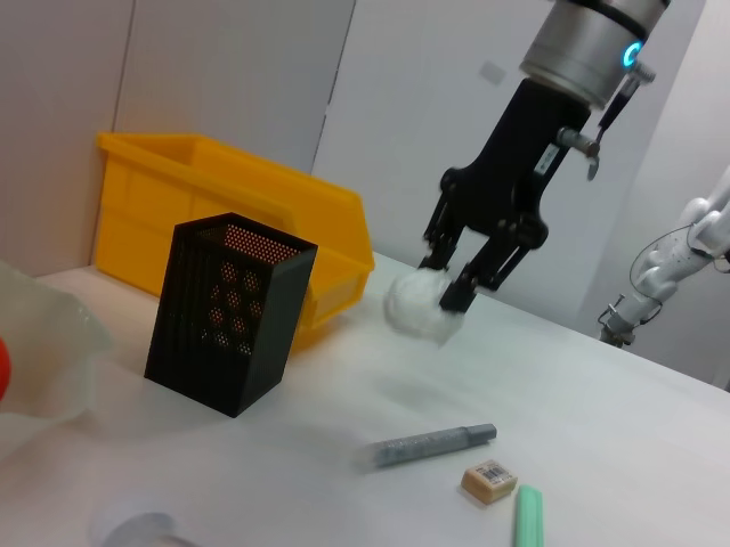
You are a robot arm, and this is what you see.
Seen from the camera, pixel <267, 267> lies at a depth of 42.5 centimetres.
Comparing how far pixel <720, 344> and pixel <609, 215> are from the camera, the farther is pixel <720, 344>.
Depth comparison of pixel <349, 139> and pixel <97, 122>: the farther is pixel <349, 139>.
